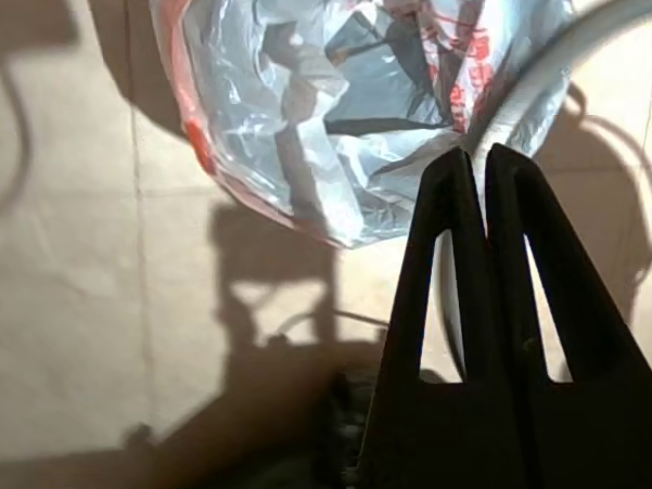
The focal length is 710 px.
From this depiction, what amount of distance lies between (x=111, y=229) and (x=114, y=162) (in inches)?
2.72

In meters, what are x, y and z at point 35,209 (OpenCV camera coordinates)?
(-0.275, -0.035, 0.710)

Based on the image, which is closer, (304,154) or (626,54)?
(304,154)

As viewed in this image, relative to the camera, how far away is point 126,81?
690 millimetres

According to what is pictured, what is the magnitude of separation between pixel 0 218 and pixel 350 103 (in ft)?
1.187

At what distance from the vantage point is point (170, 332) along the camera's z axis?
78.6 cm

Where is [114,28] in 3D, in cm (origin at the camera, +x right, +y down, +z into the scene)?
(-19.5, -20.2, 67.1)

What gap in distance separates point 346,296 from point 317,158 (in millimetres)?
350

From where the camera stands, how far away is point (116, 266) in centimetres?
74.7

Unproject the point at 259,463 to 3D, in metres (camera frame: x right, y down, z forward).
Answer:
(-0.073, 0.248, 0.835)

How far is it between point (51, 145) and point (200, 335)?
0.815 feet

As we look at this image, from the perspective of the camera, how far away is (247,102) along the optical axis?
47.0 centimetres

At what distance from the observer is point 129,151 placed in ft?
2.332

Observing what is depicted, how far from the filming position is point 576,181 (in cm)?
84.6

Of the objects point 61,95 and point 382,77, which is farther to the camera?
point 61,95

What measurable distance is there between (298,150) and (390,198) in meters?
0.078

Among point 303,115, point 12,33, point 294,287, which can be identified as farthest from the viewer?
point 294,287

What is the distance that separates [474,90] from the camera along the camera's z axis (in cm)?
51.0

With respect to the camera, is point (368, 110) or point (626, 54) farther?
point (626, 54)

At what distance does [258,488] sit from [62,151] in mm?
419

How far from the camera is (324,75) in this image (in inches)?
19.72

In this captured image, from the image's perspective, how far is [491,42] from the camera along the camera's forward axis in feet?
1.615

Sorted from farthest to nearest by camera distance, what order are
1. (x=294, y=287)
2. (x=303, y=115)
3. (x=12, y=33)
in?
(x=294, y=287) → (x=12, y=33) → (x=303, y=115)
